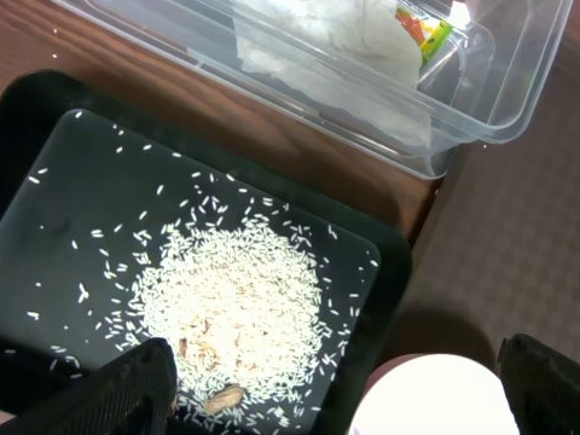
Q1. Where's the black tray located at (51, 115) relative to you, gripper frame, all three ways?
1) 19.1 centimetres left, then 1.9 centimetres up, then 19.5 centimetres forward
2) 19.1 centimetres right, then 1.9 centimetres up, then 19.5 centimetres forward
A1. 1

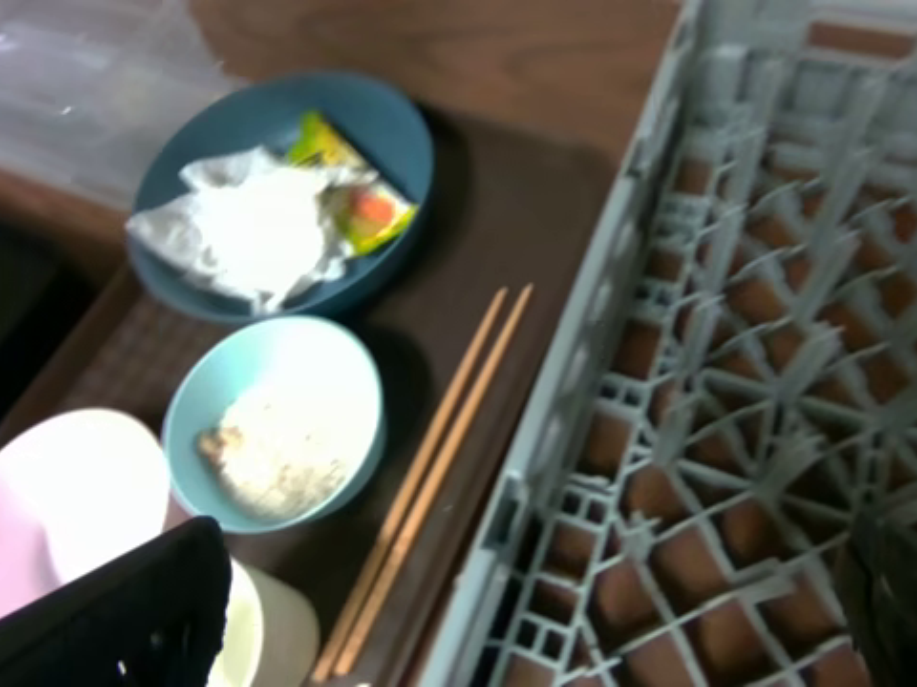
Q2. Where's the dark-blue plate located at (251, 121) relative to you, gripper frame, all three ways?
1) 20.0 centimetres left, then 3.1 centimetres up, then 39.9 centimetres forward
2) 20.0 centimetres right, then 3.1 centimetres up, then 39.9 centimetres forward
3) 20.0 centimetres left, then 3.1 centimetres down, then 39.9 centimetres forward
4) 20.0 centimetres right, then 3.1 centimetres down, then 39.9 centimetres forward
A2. 1

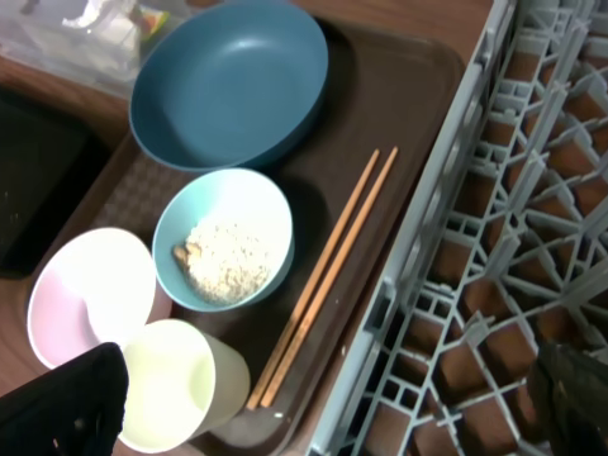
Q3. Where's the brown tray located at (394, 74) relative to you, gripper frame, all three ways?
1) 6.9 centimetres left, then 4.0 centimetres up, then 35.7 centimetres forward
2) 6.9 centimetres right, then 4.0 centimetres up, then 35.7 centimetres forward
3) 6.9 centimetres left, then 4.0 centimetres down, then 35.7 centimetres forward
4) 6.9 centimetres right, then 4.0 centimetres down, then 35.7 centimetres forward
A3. 2

